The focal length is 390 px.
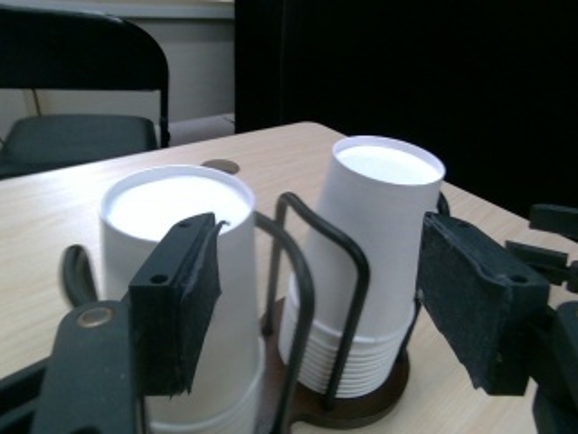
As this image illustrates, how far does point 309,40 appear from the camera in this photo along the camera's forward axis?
4.757 ft

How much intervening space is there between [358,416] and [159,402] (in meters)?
0.13

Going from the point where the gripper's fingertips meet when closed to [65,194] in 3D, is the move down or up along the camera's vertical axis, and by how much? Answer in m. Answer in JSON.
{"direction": "up", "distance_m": 0.032}

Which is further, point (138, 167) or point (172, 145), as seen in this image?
point (172, 145)

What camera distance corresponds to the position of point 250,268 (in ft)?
0.48

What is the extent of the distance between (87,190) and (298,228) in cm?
23.4

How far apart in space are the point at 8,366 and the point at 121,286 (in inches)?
7.08

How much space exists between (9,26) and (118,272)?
83.6cm

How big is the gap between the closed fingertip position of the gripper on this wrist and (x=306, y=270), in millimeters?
45

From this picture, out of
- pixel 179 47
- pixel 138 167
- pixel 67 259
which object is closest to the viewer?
pixel 67 259

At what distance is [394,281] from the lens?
0.651 feet

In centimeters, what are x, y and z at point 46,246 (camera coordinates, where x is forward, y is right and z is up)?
(33.8, -21.4, -2.6)

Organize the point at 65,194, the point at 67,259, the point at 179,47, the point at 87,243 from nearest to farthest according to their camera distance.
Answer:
the point at 67,259 < the point at 87,243 < the point at 65,194 < the point at 179,47

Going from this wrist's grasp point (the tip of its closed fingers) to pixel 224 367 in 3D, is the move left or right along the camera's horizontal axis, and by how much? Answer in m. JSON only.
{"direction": "left", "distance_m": 0.033}

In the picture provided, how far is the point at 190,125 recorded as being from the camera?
171.3 centimetres

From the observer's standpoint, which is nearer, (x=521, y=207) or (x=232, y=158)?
(x=232, y=158)

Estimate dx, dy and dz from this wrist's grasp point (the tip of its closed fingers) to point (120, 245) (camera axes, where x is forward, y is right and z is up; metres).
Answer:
(0.012, -0.062, -0.002)

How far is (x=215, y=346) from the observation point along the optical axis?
148 mm

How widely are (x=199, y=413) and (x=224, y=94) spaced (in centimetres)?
174.5

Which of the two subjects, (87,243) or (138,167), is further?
(138,167)

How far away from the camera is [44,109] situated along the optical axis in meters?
1.33

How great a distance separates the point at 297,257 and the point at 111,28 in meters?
0.81

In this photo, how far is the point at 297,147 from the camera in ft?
1.93

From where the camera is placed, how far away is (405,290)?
0.21 m

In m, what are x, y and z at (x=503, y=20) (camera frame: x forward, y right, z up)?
(0.971, 0.527, 0.483)

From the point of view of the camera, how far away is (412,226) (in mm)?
186

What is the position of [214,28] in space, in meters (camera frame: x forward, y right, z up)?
(1.586, -0.307, 0.770)
